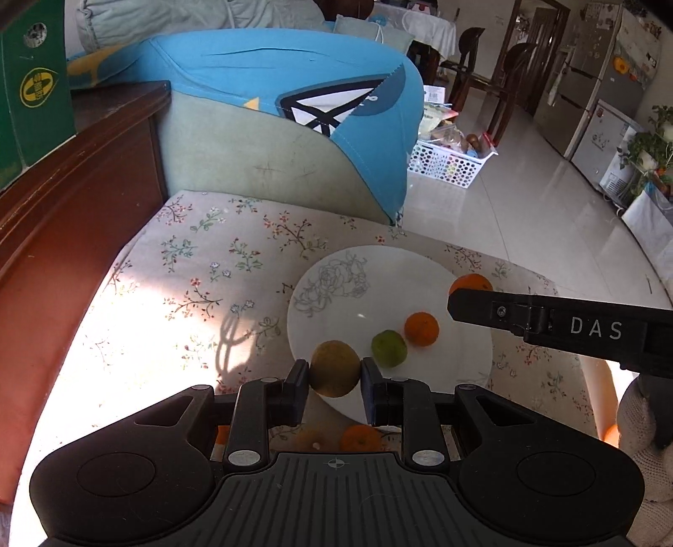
Judging by eye, point column 437, row 93 is 118.5 centimeters from the camera.
A straight line from point column 380, row 41 to point column 131, row 115 would be 164.2 centimeters long.
Looking at point column 516, row 56 and point column 387, row 419, what sits nearer the lens is point column 387, row 419.
From the camera's viewpoint, the farther of point column 458, row 152 and point column 326, row 159 is point column 458, row 152.
Seen from the camera, point column 380, row 41 lies at a depth of 129.5 centimeters.
Judging by eye, point column 131, row 115 is 23.2 centimeters from the camera.
